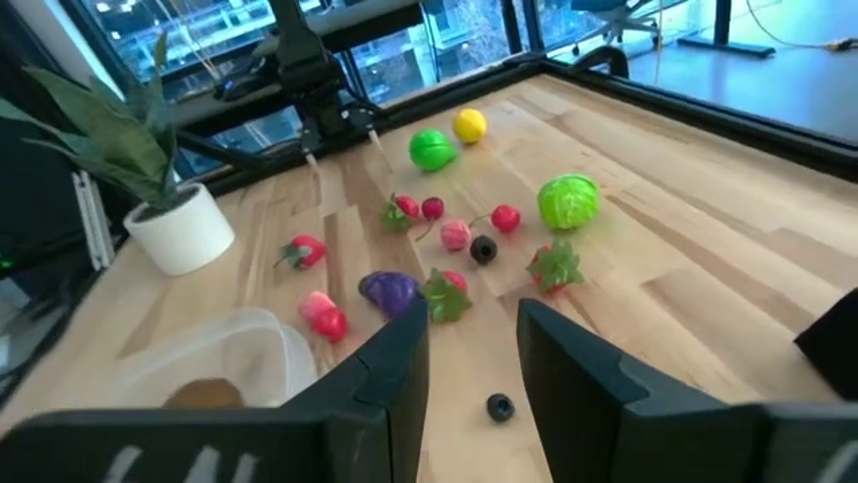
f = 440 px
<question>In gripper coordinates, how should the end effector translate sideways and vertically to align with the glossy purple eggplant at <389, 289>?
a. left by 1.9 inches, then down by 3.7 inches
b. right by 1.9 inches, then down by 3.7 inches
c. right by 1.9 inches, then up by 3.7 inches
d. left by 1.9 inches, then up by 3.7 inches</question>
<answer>a</answer>
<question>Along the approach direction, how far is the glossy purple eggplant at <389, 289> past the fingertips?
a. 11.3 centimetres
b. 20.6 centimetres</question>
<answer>b</answer>
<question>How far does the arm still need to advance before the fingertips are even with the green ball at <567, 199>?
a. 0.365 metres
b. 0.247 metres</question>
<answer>b</answer>
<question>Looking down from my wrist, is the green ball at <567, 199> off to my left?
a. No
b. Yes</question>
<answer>a</answer>
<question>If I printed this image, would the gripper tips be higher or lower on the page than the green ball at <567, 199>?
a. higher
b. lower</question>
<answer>b</answer>
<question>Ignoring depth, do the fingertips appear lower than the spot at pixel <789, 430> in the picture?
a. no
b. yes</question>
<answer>a</answer>
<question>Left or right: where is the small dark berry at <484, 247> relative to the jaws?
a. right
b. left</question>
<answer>a</answer>
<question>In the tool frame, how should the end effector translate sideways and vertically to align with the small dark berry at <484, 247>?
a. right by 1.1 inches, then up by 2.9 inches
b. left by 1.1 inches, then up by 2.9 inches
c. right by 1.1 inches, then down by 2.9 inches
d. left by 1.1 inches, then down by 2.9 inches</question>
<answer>c</answer>
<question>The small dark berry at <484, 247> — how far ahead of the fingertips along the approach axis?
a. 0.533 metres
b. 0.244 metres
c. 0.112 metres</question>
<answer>b</answer>
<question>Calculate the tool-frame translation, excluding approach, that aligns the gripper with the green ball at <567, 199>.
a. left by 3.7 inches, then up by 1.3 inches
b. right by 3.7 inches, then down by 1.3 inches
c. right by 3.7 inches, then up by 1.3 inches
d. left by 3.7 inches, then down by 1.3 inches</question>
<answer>b</answer>
